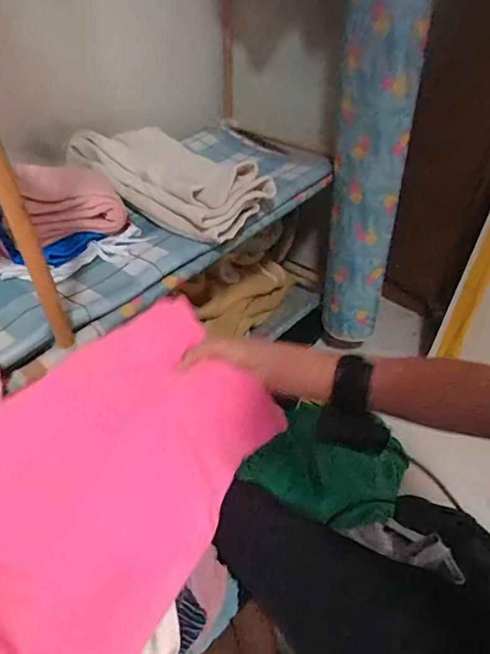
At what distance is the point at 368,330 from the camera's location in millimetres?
1237

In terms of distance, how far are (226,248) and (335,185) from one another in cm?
31.1

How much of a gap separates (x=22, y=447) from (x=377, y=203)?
81.0 centimetres

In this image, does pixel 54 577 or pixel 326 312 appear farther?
pixel 326 312

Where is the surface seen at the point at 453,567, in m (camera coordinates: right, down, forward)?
(0.359, 0.415, 0.812)

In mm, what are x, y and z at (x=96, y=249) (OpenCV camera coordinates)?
(-257, -135, 815)

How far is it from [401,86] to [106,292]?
62.9 cm

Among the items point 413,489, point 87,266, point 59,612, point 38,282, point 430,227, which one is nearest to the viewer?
point 59,612

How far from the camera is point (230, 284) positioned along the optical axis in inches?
45.34

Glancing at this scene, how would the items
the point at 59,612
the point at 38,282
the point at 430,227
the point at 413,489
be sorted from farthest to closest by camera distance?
the point at 430,227 → the point at 413,489 → the point at 38,282 → the point at 59,612

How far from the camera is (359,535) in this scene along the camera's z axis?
2.669 ft

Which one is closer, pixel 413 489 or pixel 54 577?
pixel 54 577

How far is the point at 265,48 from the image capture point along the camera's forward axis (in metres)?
1.039

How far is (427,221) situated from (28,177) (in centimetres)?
92.6

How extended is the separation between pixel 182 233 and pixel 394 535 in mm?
660

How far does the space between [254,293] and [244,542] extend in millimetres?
716

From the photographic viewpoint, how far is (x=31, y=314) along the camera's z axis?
671 mm

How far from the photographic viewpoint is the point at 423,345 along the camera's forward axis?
4.400 feet

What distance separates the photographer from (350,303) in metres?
1.161

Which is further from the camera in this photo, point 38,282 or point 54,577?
point 38,282

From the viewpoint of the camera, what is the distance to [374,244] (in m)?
1.018

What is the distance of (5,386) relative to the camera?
0.639 metres

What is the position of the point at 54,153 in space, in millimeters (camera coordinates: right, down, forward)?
(-482, -438, 1187)
